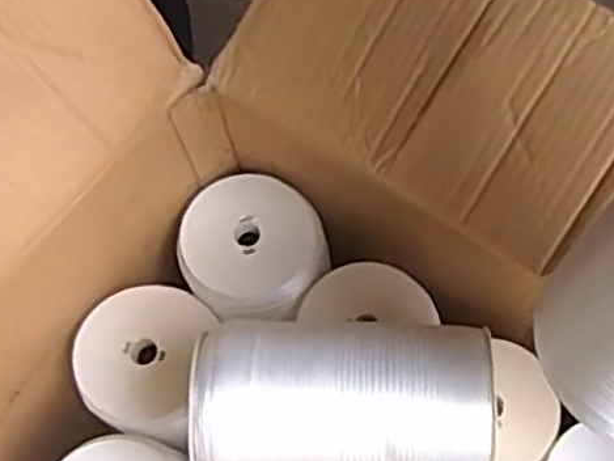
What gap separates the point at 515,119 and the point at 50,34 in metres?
0.229

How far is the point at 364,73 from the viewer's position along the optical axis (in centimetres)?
44.6

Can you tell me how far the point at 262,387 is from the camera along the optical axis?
40.8 cm

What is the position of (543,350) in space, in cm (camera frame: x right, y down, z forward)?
(9.4, 4.7, 32.0)

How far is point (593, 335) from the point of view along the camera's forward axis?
29.2cm

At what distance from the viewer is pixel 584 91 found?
40.5cm

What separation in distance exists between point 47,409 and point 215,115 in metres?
0.216

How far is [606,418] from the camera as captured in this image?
0.306 meters

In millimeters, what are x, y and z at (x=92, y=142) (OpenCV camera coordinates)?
(-107, -44, 446)

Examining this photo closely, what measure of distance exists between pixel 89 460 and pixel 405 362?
20.5 cm

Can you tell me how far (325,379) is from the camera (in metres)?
0.408

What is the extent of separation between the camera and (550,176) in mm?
407

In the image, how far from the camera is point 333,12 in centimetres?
45.4

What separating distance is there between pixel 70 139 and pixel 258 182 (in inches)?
5.38

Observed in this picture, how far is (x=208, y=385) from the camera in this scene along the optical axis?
41.2 centimetres

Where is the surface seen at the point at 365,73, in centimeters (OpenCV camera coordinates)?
(3.2, -8.1, 44.6)
